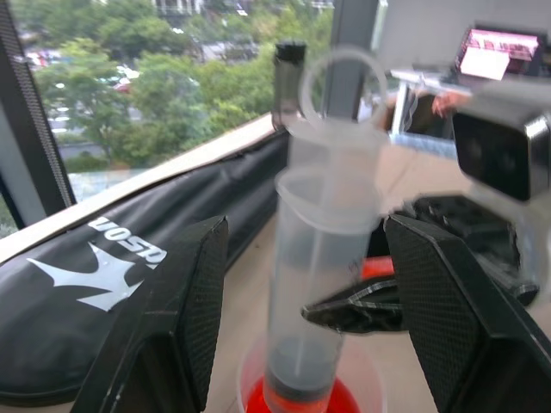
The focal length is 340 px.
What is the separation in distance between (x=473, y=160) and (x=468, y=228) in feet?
0.10

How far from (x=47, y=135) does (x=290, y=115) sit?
451 millimetres

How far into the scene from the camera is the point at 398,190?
1.890ft

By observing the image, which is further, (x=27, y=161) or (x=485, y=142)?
(x=27, y=161)

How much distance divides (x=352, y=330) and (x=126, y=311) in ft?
0.30

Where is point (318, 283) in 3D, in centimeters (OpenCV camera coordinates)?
(1.8, 3.1, 14.2)

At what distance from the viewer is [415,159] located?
68.2 cm

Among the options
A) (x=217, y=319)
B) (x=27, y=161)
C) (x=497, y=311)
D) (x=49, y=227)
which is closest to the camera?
(x=497, y=311)

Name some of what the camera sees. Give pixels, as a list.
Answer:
- syringe barrel (296, 392)

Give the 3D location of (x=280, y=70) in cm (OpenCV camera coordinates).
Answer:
(0.7, -25.5, 63.5)

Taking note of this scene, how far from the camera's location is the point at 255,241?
1.414 ft

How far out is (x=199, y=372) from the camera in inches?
2.68

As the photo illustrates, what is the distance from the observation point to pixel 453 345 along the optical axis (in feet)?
0.22

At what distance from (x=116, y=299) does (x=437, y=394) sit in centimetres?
32.0

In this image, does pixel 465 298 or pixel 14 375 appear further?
pixel 14 375

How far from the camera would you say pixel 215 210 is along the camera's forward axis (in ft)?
1.53

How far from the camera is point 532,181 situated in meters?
0.13

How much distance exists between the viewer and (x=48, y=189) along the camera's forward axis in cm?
69.2
